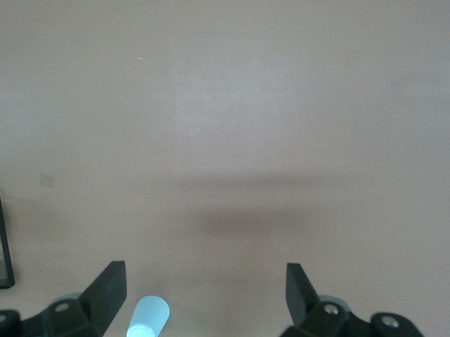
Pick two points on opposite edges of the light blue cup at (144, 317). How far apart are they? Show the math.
Actual size ≈ 6.8 cm
Edges: (133, 313), (164, 325)
Size in pixels = √((164 − 133)² + (325 − 313)²) = 33 px
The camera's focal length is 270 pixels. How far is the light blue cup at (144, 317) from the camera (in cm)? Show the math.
Depth = focal length × actual size ÷ size in pixels = 270 × 6.8 ÷ 33 = 55.6 cm
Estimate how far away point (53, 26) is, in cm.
52.3
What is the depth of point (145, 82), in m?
0.534
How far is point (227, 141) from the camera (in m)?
0.546
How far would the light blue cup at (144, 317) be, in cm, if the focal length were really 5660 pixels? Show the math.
Depth = focal length × actual size ÷ size in pixels = 5660 × 6.8 ÷ 33 = 1166.3 cm
